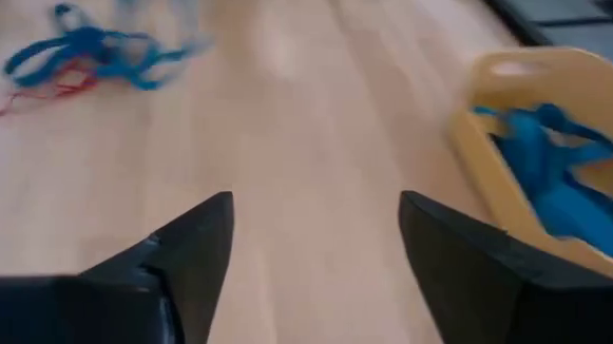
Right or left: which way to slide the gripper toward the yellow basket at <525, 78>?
right
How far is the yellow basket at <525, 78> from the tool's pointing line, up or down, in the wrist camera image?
up by 0.5 cm
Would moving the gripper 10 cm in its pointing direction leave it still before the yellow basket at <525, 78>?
yes
